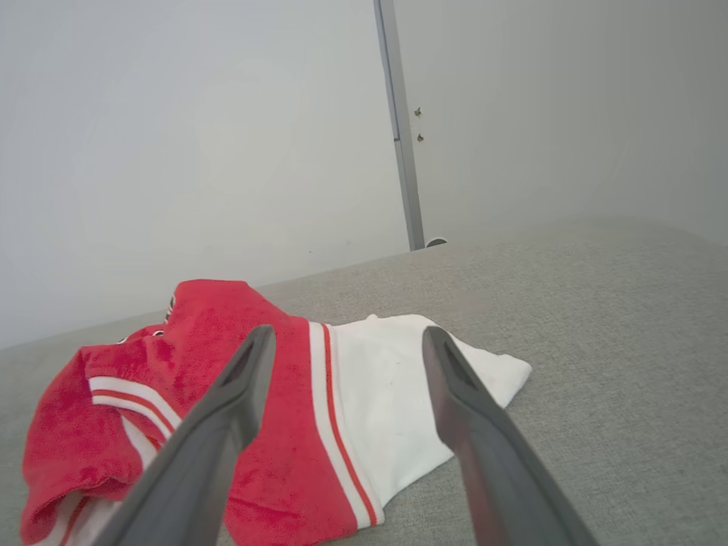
3D distance between pixel (393, 445) and the garment near (179, 356) (centimetres)	12.4
est. distance pixel (214, 114) to pixel (96, 51) (centimetres)	15.5
closer to camera (the garment near (179, 356) vs pixel (223, 394))	pixel (223, 394)
